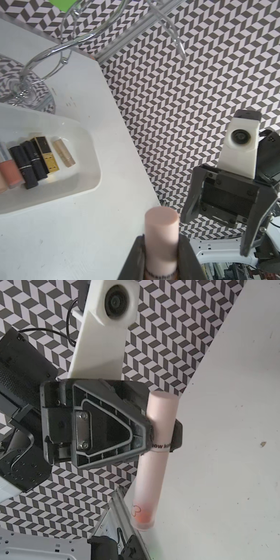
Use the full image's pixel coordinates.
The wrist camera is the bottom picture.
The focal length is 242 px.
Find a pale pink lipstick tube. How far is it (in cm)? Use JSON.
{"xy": [153, 483], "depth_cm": 16.3}
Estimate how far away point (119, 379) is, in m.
0.222
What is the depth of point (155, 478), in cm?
16.1
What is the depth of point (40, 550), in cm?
44.3
